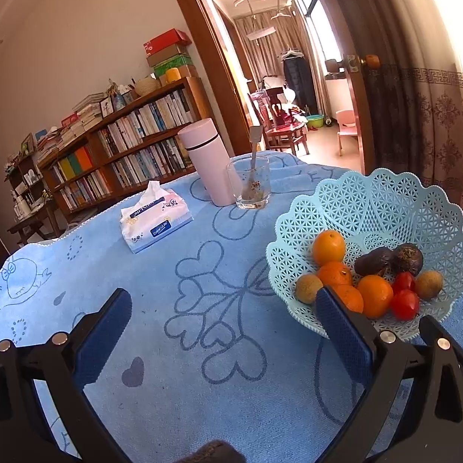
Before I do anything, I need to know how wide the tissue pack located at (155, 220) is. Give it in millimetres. 124 mm
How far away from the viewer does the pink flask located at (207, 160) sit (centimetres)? 38 cm
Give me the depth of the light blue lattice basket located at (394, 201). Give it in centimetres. 22 cm
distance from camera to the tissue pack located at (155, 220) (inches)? 15 in
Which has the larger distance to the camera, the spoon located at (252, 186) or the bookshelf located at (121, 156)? The bookshelf
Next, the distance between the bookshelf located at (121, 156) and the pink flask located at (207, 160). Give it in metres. 1.25 m
